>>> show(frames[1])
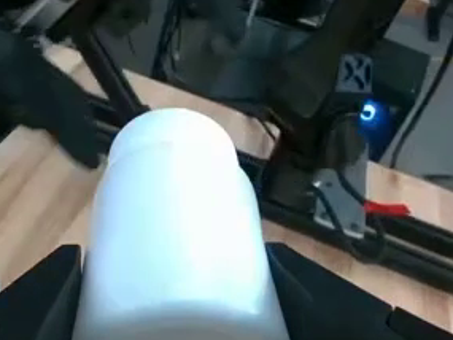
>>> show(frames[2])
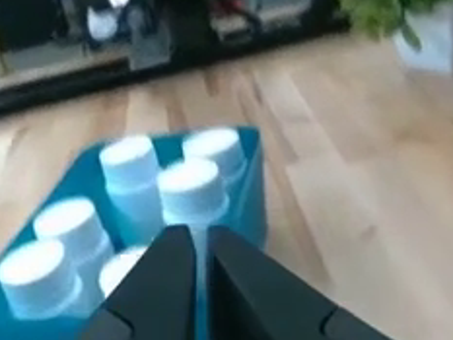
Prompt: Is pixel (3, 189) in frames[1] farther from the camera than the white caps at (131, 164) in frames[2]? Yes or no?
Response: Yes.

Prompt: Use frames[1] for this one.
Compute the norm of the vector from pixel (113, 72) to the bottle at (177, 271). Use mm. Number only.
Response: 453

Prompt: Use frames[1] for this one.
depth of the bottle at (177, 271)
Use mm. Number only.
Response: 81

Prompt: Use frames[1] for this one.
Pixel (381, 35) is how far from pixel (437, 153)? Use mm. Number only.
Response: 2348

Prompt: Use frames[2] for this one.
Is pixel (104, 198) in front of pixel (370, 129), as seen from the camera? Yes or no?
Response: Yes.

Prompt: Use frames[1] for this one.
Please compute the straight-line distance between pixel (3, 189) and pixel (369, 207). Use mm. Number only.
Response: 361

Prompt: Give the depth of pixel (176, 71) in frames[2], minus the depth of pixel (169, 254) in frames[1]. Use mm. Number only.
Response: 673

